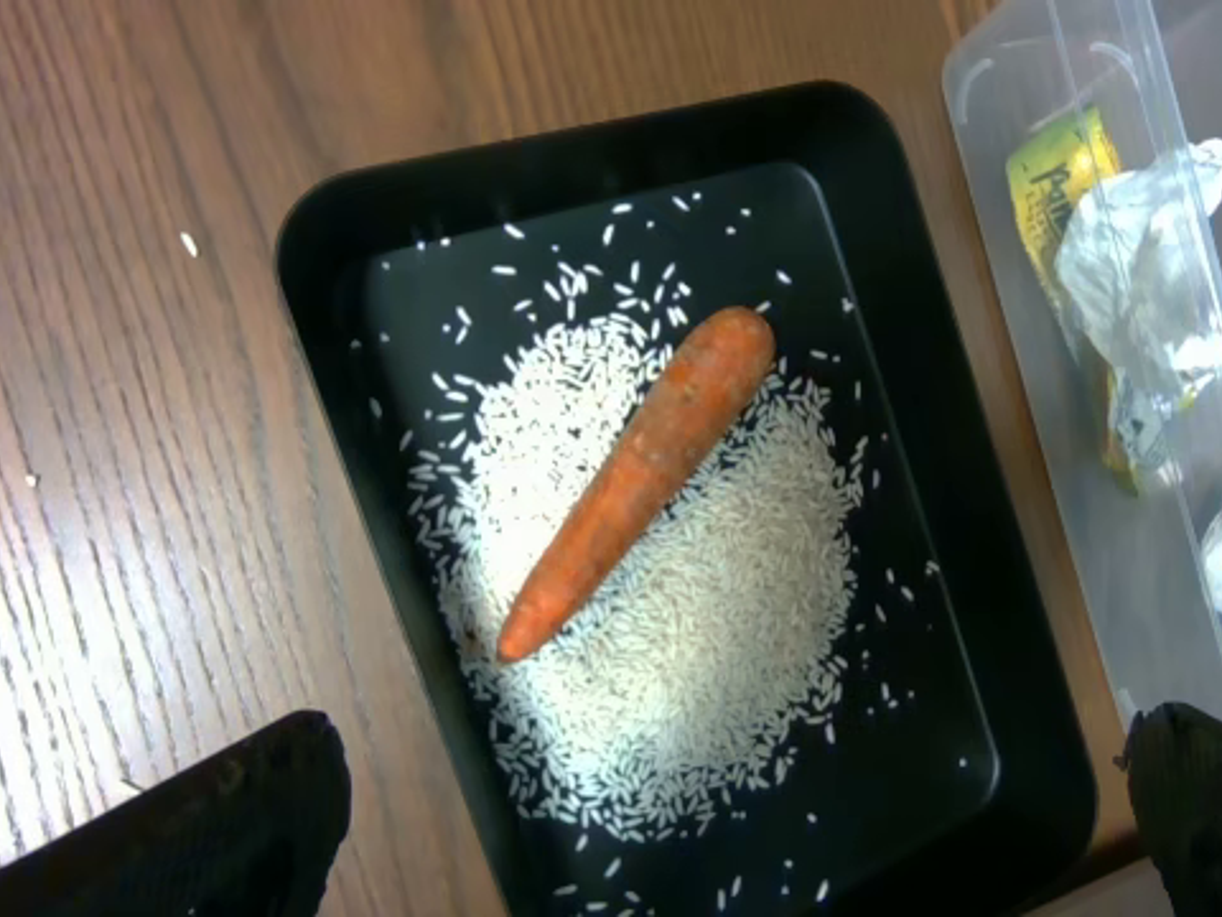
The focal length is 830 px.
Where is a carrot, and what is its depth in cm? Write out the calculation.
Position in the image: (716, 370)
Edges: (526, 655), (754, 314)
Apparent size = √((754 − 526)² + (655 − 314)²) = 410 px
True size ≈ 12.4 cm
Depth = focal length × true size / apparent size = 830 × 12.4 / 410 = 25.1 cm
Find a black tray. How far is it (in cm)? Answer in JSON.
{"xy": [948, 788], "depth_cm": 30.4}
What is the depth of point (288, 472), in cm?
23.8
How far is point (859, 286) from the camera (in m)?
0.296
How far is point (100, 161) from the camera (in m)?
0.225
